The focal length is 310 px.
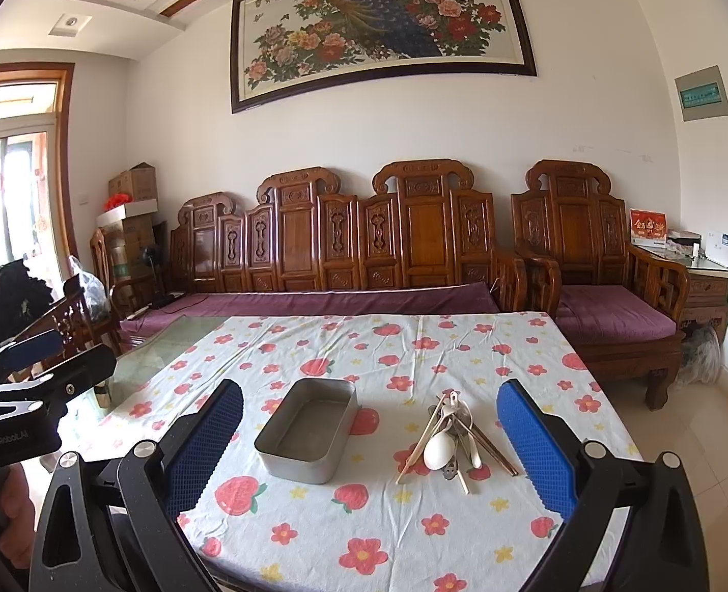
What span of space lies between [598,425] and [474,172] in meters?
1.37

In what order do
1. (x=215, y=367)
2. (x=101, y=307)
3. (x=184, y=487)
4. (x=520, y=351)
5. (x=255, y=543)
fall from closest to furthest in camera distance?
(x=184, y=487), (x=255, y=543), (x=520, y=351), (x=215, y=367), (x=101, y=307)

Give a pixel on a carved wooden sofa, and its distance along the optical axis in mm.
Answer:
(331, 258), 1651 mm

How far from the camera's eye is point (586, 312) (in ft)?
3.19

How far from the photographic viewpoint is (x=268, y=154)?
5.476ft

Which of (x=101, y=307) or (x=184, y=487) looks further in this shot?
(x=101, y=307)

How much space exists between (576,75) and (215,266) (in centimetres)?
246.9

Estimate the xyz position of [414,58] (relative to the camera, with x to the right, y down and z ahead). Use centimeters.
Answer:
(26.1, -125.5, 129.8)

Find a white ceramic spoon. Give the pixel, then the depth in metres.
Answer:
(439, 451), 0.405 metres

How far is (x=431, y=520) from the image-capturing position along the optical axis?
12.57 inches

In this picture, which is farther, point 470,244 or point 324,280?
point 324,280

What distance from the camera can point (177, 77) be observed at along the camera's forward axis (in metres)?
1.60

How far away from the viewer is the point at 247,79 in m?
1.51

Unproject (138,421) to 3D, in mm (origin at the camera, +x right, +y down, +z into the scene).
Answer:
(-502, 278, 523)

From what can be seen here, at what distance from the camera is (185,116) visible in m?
1.70

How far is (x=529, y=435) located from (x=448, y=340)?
717 mm

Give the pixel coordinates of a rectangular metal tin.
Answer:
(308,429)

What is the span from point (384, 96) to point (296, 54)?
617mm

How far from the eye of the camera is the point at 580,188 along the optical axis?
1.28 m

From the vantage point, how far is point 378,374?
2.201ft
